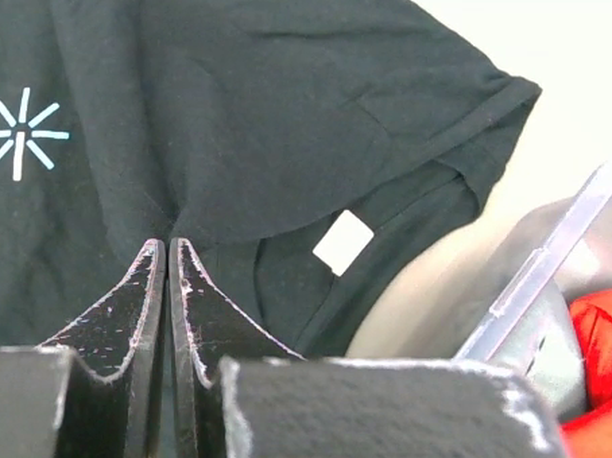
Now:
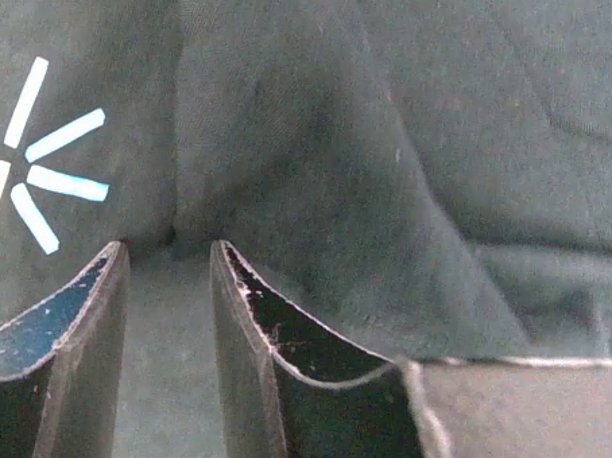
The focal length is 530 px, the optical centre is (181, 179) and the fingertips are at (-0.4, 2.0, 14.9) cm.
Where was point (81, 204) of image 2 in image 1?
[58, 141]
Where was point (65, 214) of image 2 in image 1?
[52, 148]
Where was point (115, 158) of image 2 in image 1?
[68, 120]
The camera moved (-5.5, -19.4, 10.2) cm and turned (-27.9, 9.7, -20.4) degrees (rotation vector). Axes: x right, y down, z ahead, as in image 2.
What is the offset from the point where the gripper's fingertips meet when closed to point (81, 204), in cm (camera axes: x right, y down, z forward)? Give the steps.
In image 1: (58, 141)
Lens distortion: small
Without the rotation = (58, 141) rotated by (27.9, -9.7, 20.4) degrees = (4, -234)
Disparity in y = -234 - 204 = -438 px
Pixels from centre = -234 - 179 = -413 px
Depth = (focal length · move down - pixels from centre · move ahead) / disparity = (530 · (-19.4) - (-413) · 10.2) / (-438) = (-10282 - (-4212.6)) / (-438) = -6069.4 / (-438) = 13.9 cm
Right of the camera = (x - centre x) · depth / focal length = (81 - 181) · 13.9 / 530 = -2.6 cm
Down from the camera = (y - centre y) · depth / focal length = (204 - 179) · 13.9 / 530 = 0.7 cm
From the fingertips = (right, down, depth) - fingertips = (-2.6, 0.7, 13.9) - (-0.4, 2.0, 14.9) = (-2.2, -1.3, -1.0) cm
Would the fingertips close on that exact spot? maybe
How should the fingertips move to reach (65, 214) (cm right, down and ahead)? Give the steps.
In image 1: (52, 148)
Lens distortion: small
Without the rotation = (52, 148) rotated by (27.9, -9.7, 20.4) degrees = (-6, -228)
Disparity in y = -228 - 214 = -442 px
Pixels from centre = -228 - 179 = -407 px
Depth = (focal length · move down - pixels from centre · move ahead) / disparity = (530 · (-19.4) - (-407) · 10.2) / (-442) = (-10282 - (-4151.4)) / (-442) = -6130.6 / (-442) = 13.9 cm
Right of the camera = (x - centre x) · depth / focal length = (65 - 181) · 13.9 / 530 = -3.0 cm
Down from the camera = (y - centre y) · depth / focal length = (214 - 179) · 13.9 / 530 = 0.9 cm
From the fingertips = (right, down, depth) - fingertips = (-3.0, 0.9, 13.9) - (-0.4, 2.0, 14.9) = (-2.6, -1.1, -1.0) cm
Would the fingertips close on that exact spot? maybe
